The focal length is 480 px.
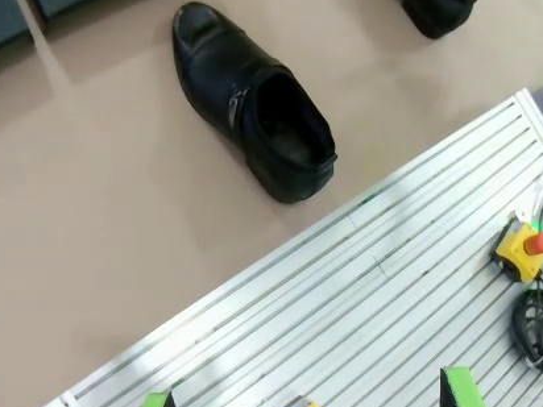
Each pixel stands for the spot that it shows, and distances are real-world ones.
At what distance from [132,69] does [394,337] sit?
0.532 meters

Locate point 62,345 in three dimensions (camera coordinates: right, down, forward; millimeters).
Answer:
(-217, 140, 445)

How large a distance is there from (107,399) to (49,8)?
48.2 cm

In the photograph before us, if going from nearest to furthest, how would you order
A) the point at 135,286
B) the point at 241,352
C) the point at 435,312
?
the point at 135,286
the point at 241,352
the point at 435,312

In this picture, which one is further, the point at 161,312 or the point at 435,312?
the point at 435,312

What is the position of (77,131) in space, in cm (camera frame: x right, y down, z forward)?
(-21.6, -8.4, 50.1)

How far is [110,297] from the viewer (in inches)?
18.53

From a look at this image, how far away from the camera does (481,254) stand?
77.3 cm

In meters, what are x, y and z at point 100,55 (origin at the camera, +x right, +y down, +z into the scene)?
(-0.202, -0.177, 0.528)

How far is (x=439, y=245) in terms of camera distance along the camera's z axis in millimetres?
753

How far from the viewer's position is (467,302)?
74.6cm

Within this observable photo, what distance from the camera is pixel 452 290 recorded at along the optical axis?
74.3 cm

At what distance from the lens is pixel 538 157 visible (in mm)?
868

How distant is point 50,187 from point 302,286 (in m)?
0.370

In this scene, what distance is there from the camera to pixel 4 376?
1.377 ft

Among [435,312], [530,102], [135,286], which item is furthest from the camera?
[530,102]

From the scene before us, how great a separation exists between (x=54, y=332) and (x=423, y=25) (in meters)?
0.633

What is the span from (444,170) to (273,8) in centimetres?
40.2

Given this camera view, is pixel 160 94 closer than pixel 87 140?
No

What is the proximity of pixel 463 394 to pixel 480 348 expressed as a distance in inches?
28.28

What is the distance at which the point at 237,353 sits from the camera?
0.628 metres

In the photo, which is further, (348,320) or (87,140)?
(348,320)

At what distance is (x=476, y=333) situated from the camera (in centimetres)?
73.7
